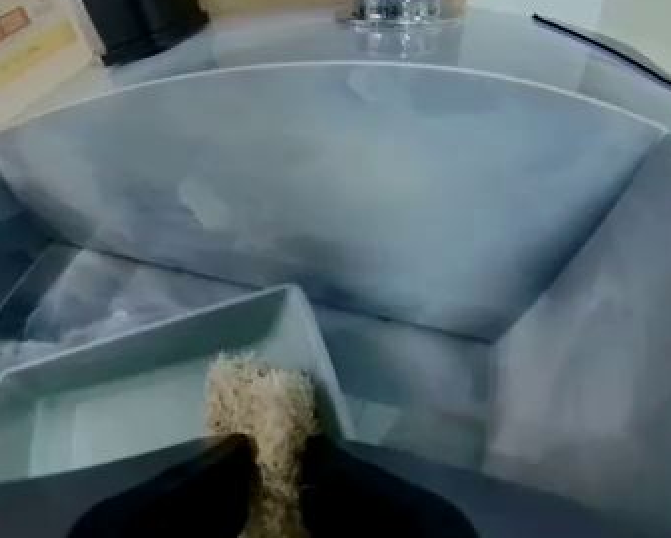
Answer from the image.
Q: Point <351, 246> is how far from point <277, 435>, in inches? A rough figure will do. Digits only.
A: 3
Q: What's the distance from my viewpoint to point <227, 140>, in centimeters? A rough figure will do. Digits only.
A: 10
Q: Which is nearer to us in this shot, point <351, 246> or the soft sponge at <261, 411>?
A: soft sponge at <261, 411>
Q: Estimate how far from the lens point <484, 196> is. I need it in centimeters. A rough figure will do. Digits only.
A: 9
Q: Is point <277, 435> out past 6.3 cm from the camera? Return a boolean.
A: true
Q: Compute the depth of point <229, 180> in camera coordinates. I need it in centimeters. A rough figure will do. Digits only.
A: 12
